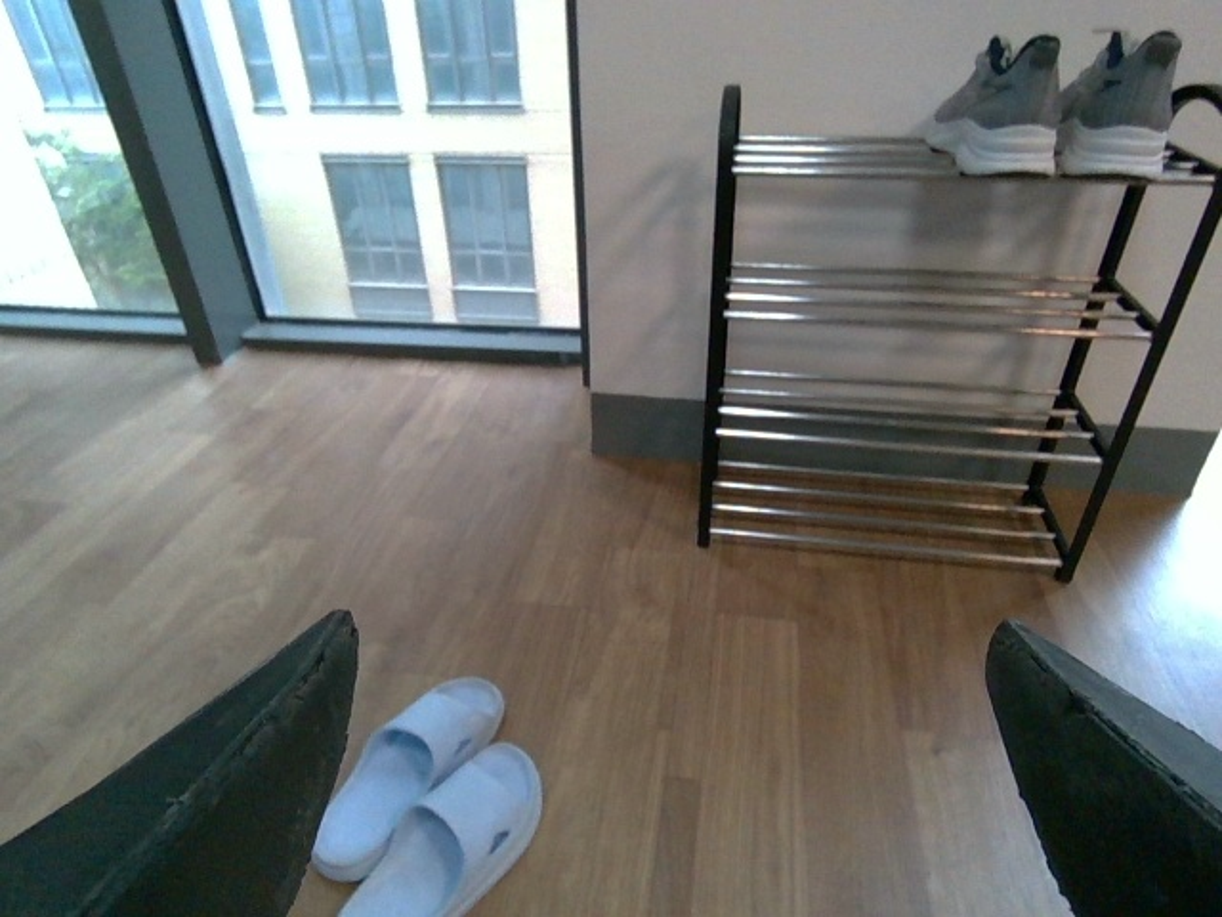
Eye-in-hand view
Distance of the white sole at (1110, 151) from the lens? It's 66.6 centimeters away.
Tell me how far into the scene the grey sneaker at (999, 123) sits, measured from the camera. Looks like 68.5 centimeters.
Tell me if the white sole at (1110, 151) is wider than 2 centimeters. yes
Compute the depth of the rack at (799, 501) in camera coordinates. That's 113.7 centimeters.
